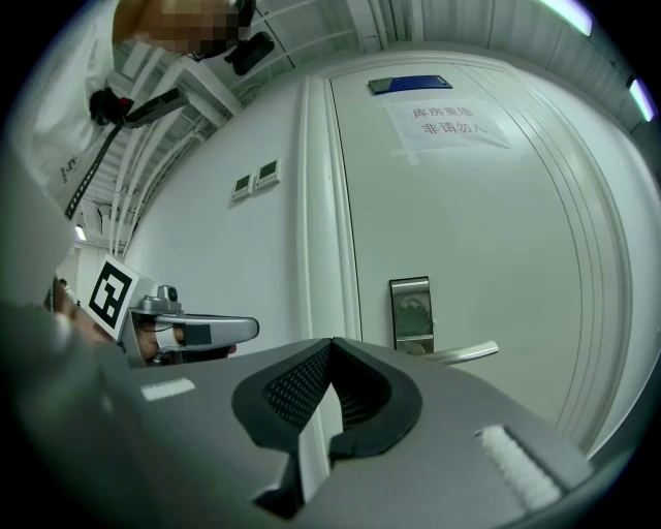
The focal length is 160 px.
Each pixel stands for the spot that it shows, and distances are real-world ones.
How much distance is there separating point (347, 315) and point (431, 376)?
23.2cm

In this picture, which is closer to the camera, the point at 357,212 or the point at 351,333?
the point at 351,333

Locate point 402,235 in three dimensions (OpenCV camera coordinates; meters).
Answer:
(0.131, -0.051, 0.275)

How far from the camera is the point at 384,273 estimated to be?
0.28m

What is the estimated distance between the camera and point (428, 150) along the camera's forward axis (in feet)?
0.89

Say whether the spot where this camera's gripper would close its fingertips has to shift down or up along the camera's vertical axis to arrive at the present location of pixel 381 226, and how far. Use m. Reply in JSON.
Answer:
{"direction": "up", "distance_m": 0.122}

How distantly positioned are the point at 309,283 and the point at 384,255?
0.497ft

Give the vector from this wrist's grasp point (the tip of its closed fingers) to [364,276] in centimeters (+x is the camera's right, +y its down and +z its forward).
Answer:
(6.7, -2.7, 18.2)

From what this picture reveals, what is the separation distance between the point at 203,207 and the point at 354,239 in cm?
66.7

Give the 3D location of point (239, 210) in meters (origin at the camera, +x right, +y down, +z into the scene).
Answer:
(-0.293, -0.165, 0.437)

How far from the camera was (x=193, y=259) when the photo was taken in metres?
0.51

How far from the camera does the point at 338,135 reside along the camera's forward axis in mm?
354

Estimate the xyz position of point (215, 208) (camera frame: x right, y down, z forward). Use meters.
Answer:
(-0.446, -0.207, 0.497)

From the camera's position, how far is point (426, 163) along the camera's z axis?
27.2 cm

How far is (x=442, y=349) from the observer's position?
0.22m

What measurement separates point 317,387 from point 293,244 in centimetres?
29.5

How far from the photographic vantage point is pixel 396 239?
0.28 meters

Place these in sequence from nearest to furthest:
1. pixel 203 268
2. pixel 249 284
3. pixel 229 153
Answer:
1. pixel 249 284
2. pixel 203 268
3. pixel 229 153

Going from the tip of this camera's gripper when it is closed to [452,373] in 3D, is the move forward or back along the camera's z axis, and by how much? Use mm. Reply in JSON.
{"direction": "back", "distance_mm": 54}

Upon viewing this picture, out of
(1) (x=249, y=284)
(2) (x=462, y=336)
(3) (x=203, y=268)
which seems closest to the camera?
(2) (x=462, y=336)

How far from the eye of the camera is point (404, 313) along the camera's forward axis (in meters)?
0.25

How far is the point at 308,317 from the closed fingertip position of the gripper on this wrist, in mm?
187

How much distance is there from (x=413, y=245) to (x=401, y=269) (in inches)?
1.95

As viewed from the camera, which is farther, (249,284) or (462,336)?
(249,284)

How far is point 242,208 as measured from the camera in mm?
432

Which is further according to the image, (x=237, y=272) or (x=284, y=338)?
(x=237, y=272)

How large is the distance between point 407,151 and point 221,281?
611 millimetres
